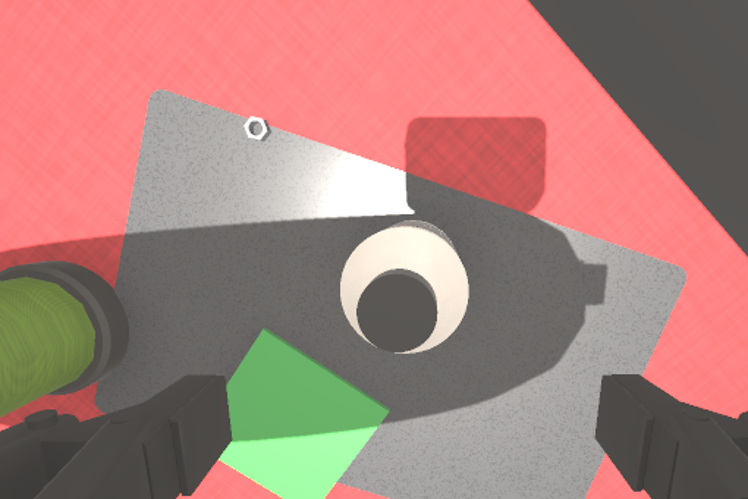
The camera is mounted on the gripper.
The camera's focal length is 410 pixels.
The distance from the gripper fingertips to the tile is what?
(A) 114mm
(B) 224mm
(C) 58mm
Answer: (B) 224mm
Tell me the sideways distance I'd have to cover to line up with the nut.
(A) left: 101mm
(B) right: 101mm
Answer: (A) left: 101mm
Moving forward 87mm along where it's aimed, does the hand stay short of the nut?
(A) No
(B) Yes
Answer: (B) Yes
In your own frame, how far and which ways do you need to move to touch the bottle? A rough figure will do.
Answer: left: 5mm / up: 16mm / forward: 53mm
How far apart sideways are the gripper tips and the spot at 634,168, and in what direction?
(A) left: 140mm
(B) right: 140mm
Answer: (B) right: 140mm
